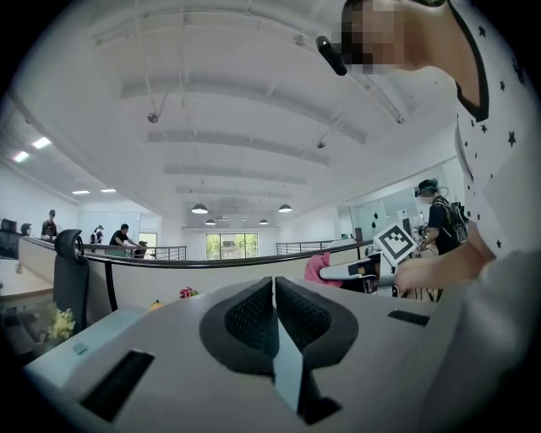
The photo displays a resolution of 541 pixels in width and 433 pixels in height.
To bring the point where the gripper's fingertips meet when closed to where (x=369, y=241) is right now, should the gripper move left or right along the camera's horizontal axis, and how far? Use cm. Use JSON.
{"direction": "right", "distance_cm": 100.9}

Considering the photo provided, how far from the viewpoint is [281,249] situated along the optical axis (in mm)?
6054

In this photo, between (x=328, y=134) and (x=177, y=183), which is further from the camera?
(x=177, y=183)

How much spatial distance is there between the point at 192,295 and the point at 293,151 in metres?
4.045

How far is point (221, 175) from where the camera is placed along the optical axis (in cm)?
420.2

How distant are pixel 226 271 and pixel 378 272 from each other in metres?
0.650

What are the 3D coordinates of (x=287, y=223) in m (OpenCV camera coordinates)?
(0.855, 0.460, 6.755)

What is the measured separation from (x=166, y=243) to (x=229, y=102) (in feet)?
17.775

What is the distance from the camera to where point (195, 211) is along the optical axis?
3606 mm

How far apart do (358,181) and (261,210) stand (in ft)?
15.657

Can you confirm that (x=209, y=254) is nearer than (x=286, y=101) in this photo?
No

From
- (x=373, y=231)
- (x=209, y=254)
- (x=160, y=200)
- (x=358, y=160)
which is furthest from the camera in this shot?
(x=209, y=254)

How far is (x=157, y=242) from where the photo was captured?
149.49 inches

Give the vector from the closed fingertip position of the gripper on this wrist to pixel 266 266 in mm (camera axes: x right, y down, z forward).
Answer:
(-37, 245, 596)

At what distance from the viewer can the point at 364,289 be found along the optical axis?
0.207m

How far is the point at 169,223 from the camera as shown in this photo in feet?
14.805

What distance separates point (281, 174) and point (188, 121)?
3590 millimetres

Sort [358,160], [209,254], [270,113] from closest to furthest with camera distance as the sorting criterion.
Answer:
[270,113], [358,160], [209,254]

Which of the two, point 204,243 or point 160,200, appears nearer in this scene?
point 160,200

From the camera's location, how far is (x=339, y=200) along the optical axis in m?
3.972

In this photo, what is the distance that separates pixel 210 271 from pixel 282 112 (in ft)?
9.293

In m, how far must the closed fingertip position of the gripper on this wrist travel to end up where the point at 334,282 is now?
0.188

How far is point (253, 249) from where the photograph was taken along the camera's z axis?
19.617ft

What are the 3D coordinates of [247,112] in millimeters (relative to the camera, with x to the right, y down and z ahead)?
(-519, -2185, 2256)

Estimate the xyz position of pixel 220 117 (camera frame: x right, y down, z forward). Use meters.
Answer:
(-1.131, -2.135, 2.301)

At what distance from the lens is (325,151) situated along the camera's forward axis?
3.641 m

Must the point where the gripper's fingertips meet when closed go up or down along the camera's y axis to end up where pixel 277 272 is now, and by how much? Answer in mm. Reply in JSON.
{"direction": "down", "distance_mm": 290}
